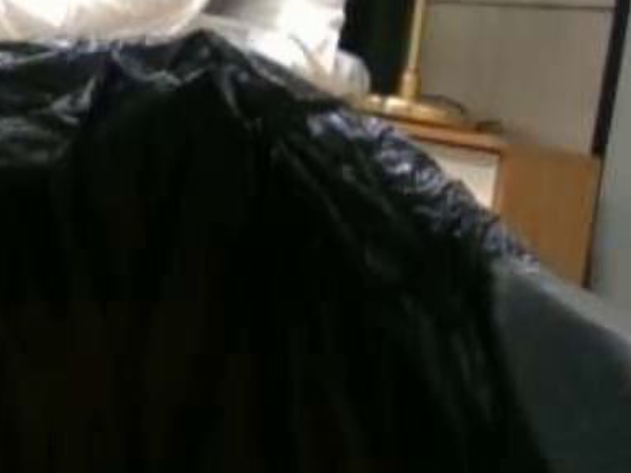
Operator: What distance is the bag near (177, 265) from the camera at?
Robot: 0.23 m
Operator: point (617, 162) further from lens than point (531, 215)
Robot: Yes
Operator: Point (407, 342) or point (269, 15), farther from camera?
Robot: Point (269, 15)
